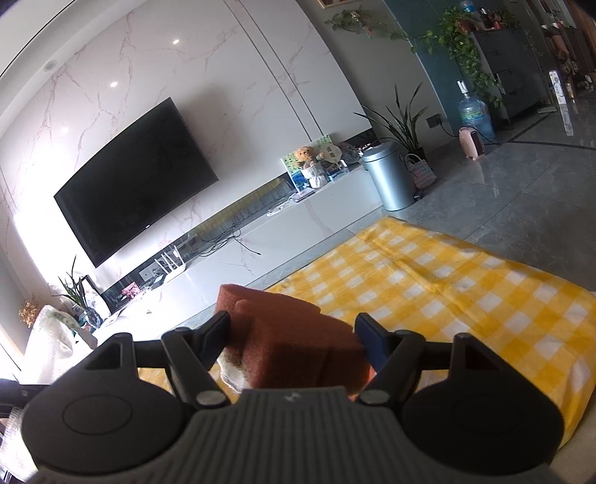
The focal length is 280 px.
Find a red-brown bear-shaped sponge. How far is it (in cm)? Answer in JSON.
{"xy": [294, 347], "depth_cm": 10.5}
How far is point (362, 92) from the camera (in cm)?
189.5
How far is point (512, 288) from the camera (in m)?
0.29
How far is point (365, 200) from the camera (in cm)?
187.1
